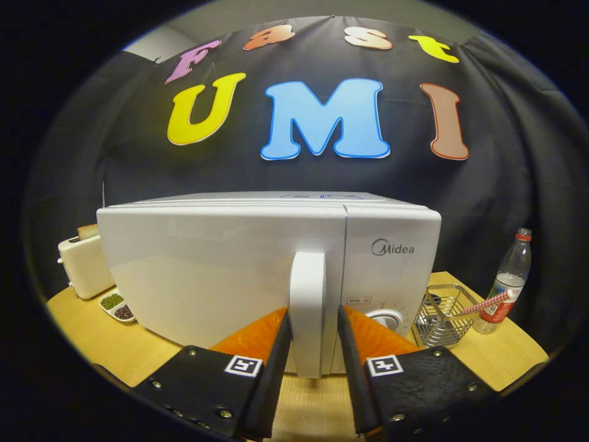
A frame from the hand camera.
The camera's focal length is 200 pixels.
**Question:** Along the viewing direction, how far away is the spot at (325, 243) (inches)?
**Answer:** around 4.8 in

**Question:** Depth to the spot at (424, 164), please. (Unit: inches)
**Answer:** around 17.0 in

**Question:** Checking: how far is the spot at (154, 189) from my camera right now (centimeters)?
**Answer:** around 58.8 cm

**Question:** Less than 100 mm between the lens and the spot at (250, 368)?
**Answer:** yes

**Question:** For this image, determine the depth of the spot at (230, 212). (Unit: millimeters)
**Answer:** around 126 mm

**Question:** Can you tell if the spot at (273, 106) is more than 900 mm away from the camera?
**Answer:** no

